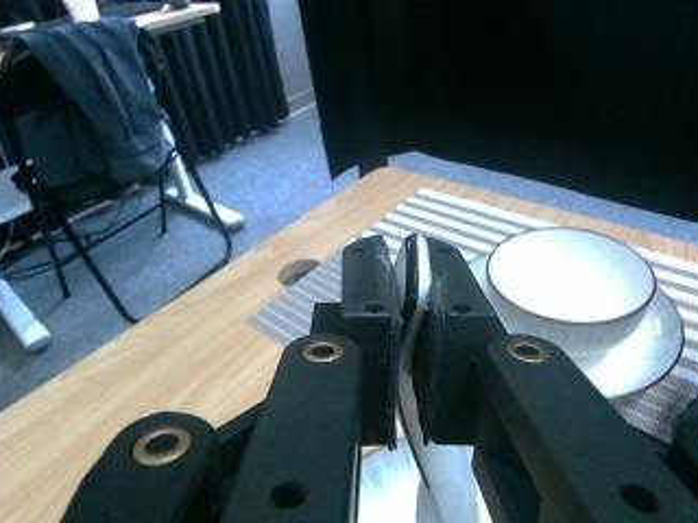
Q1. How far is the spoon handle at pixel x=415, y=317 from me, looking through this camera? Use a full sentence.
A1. The distance between the lens and the spoon handle at pixel x=415, y=317 is 9.0 cm.

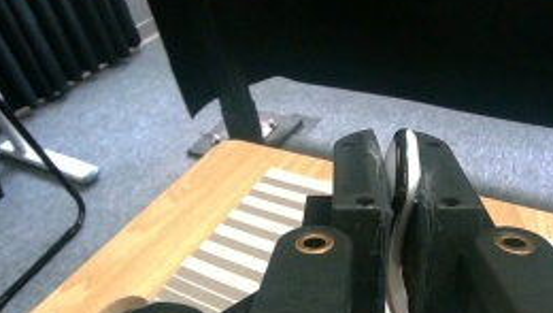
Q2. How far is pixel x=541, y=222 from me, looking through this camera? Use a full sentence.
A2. The distance between the lens and pixel x=541, y=222 is 39.1 cm.

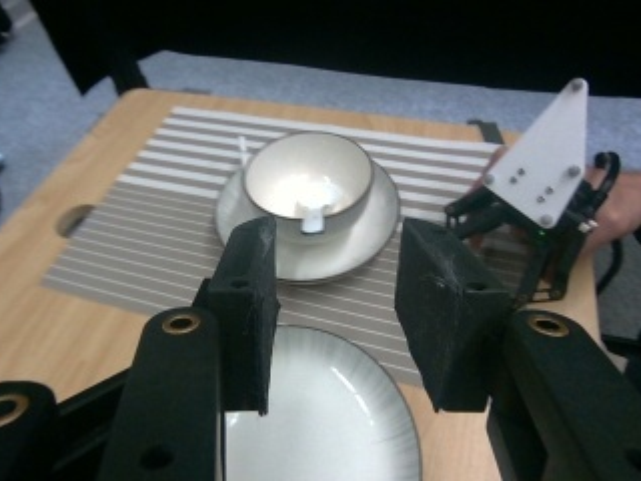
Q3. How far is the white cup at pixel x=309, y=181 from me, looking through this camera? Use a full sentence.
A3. The distance between the lens and the white cup at pixel x=309, y=181 is 43.1 cm.

